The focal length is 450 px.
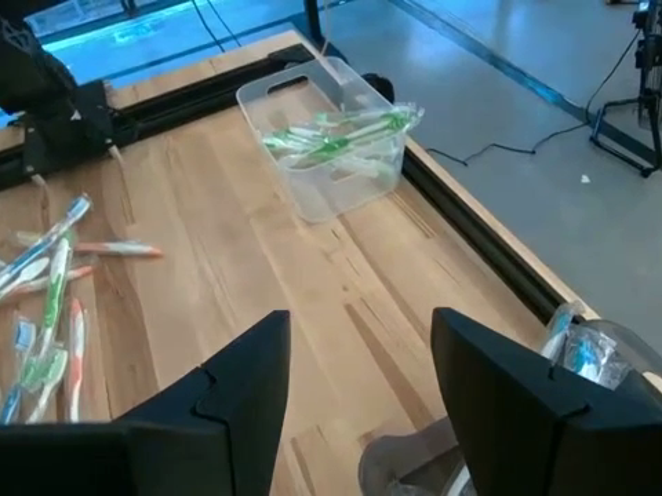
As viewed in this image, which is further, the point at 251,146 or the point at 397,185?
the point at 251,146

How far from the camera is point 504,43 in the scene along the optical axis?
2358mm

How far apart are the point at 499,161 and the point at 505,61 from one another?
80.0 centimetres

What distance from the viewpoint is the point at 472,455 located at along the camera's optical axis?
84mm

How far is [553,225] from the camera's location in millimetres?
1520

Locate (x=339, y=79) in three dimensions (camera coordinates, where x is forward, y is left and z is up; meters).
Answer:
(0.570, -0.011, 0.217)

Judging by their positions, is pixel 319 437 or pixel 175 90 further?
pixel 175 90

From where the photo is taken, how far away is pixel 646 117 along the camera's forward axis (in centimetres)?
155.9

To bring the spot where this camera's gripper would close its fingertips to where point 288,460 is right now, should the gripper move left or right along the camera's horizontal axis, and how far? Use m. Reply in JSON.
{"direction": "left", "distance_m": 0.041}

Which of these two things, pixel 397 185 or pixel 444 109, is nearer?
pixel 397 185

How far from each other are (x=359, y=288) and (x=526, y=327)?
5.86 inches

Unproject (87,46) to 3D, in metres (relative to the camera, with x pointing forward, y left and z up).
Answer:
(3.104, 1.729, 1.433)

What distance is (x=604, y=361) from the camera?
0.266 metres

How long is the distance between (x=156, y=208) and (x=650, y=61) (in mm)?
1688

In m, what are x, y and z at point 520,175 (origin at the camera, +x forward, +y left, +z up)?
(1.698, -0.721, 0.276)

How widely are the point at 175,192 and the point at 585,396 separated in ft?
1.809

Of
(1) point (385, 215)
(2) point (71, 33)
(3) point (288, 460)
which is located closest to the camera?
(3) point (288, 460)

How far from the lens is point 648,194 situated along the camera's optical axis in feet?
5.078

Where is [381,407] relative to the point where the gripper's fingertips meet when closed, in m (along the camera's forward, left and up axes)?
(0.239, -0.030, -0.106)

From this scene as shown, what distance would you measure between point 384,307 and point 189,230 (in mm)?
244

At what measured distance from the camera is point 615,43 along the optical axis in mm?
2208

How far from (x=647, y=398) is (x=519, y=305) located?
0.126 metres

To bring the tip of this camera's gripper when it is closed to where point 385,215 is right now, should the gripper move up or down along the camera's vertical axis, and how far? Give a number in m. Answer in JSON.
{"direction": "up", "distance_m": 0.054}

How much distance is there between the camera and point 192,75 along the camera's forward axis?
0.752 m

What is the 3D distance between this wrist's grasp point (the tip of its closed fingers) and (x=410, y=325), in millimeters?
294

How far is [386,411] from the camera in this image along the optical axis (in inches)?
13.60

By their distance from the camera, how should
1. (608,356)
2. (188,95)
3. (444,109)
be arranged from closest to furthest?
1. (608,356)
2. (188,95)
3. (444,109)
